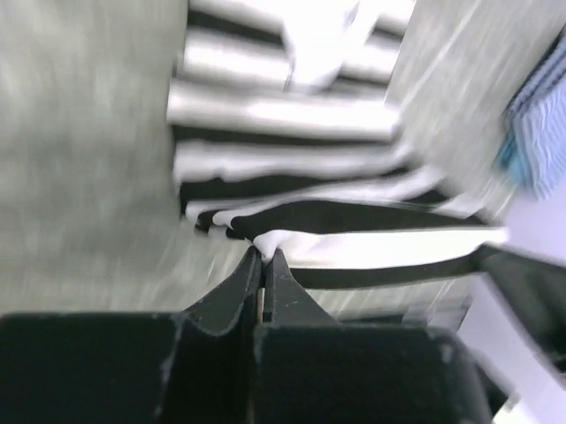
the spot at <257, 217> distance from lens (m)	0.175
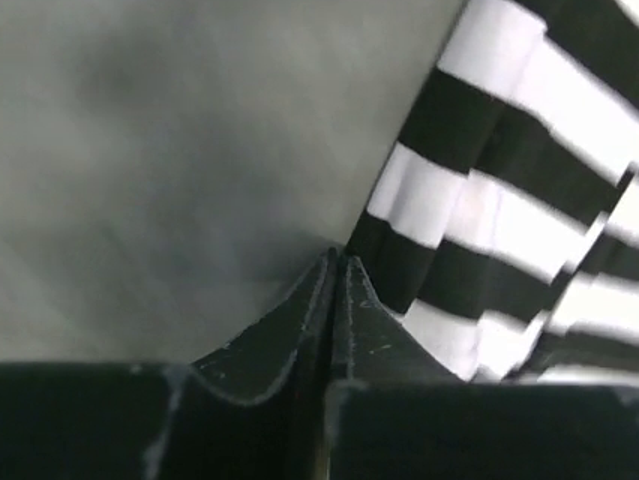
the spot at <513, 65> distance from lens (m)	0.135
